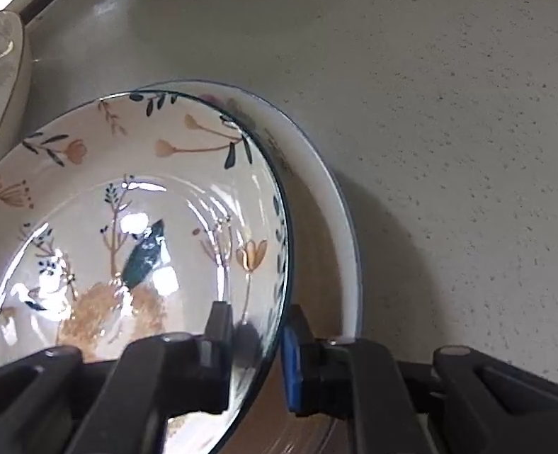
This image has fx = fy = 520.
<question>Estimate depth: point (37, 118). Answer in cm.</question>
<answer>32.5 cm</answer>
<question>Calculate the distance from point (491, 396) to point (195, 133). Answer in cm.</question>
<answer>14.1 cm</answer>
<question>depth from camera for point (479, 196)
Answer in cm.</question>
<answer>18.5 cm</answer>
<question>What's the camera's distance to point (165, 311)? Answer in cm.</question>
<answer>18.5 cm</answer>
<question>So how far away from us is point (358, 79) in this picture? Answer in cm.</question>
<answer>22.3 cm</answer>
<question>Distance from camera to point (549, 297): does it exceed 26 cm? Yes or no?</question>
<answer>No</answer>
